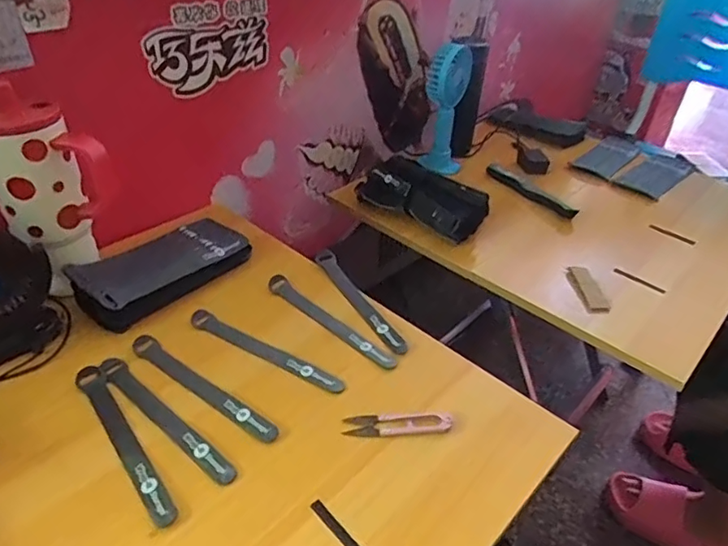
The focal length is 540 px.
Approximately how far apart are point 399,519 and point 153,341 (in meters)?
0.32

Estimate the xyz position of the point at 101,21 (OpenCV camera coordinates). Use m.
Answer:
(-0.288, -0.275, 0.590)

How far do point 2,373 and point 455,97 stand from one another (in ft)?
2.48

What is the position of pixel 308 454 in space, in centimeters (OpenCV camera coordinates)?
(-5.0, 16.4, 48.8)

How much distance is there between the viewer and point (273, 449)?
1.611ft

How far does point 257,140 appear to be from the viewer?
2.686ft

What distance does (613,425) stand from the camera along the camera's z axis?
138.1 cm

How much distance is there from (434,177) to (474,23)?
1.155ft

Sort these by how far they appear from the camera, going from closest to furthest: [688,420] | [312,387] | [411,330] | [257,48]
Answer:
[312,387] → [411,330] → [257,48] → [688,420]

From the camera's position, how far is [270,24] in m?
0.73

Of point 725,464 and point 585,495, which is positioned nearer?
point 725,464

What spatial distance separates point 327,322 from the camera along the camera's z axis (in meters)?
0.63

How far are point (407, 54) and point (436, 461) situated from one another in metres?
0.72

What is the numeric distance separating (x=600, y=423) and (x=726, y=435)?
1.903ft

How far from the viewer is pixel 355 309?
0.65 meters

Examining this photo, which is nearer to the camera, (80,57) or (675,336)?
(80,57)

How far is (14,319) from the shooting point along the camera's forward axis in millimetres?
559

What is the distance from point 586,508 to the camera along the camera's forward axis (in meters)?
1.10

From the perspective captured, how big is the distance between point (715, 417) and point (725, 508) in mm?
309

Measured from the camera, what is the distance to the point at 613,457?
3.870 ft

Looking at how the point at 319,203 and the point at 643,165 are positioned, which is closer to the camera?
the point at 319,203

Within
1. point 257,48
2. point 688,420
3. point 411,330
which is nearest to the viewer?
point 411,330

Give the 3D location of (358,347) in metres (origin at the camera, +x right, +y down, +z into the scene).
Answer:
(-0.006, 0.082, 0.597)
